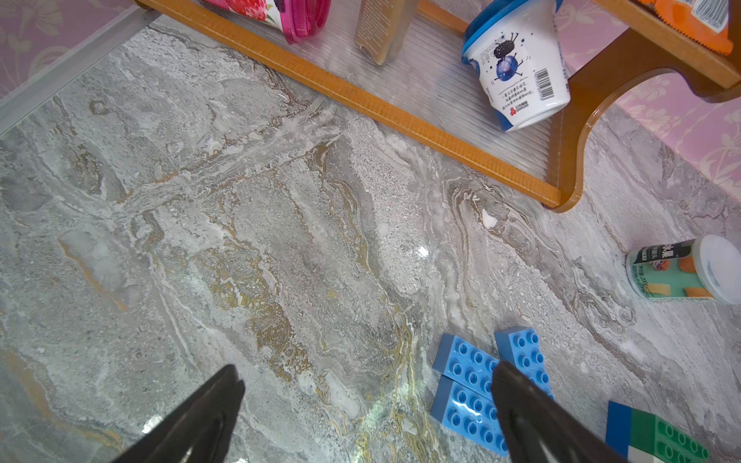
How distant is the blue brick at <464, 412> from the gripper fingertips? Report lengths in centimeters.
around 17 cm
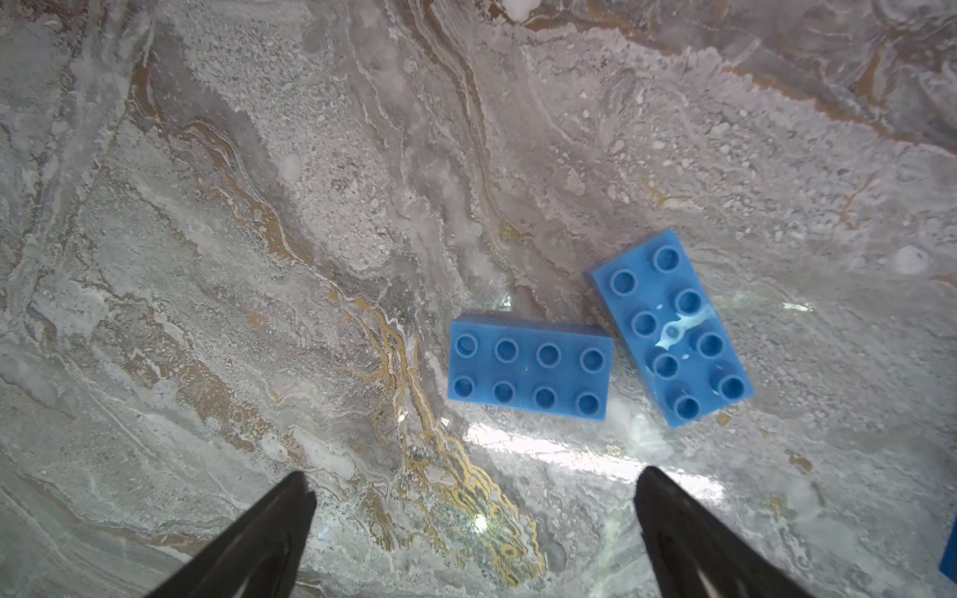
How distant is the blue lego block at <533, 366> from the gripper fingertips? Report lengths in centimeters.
around 5 cm
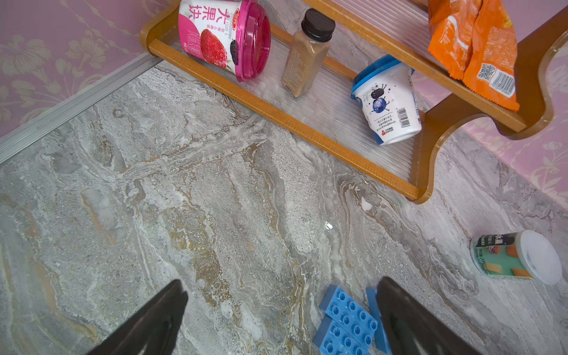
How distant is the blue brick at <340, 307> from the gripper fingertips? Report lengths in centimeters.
around 18 cm
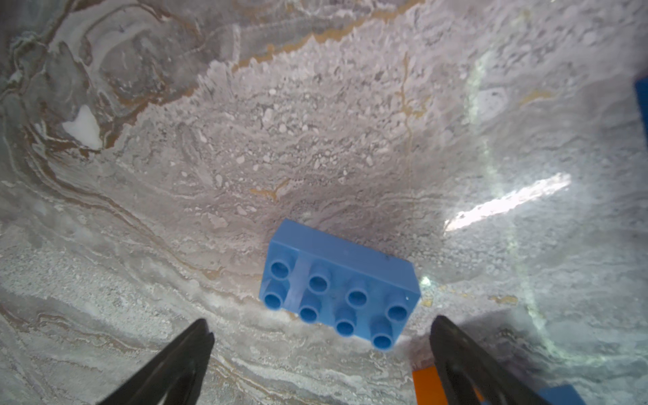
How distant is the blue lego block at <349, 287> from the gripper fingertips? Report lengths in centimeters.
around 2 cm
